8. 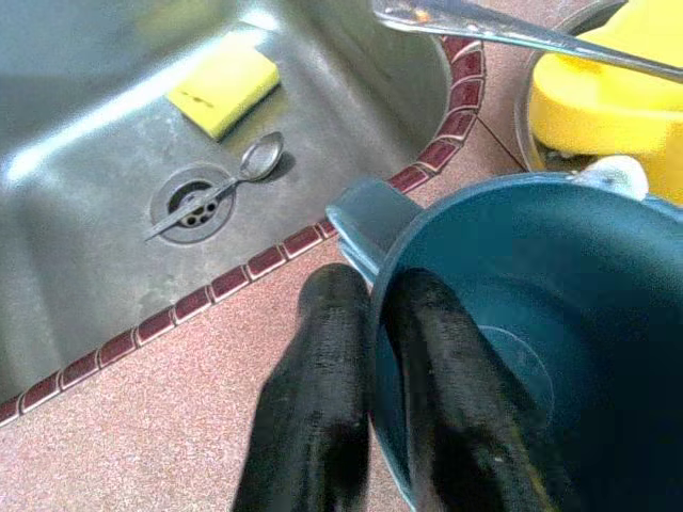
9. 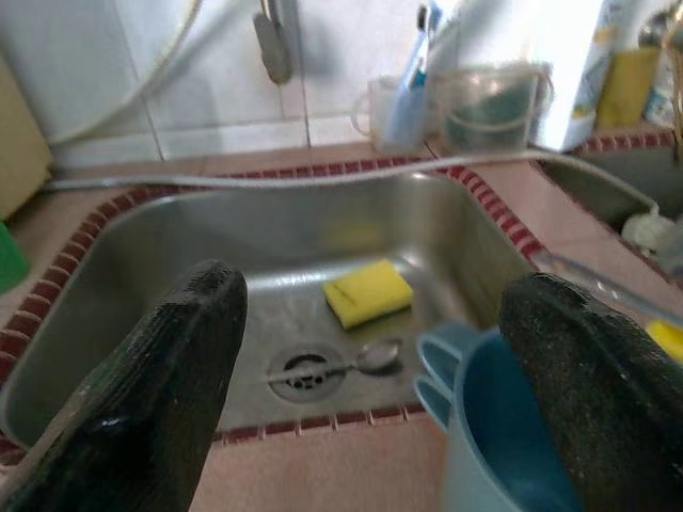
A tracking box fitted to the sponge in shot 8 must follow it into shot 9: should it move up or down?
Down
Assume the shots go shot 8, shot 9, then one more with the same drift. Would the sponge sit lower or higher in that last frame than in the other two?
Lower
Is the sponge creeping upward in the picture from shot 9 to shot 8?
Yes
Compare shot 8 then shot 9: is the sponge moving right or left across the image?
Right
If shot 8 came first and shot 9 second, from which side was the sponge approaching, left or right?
Left
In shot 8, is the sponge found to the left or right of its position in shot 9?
Left
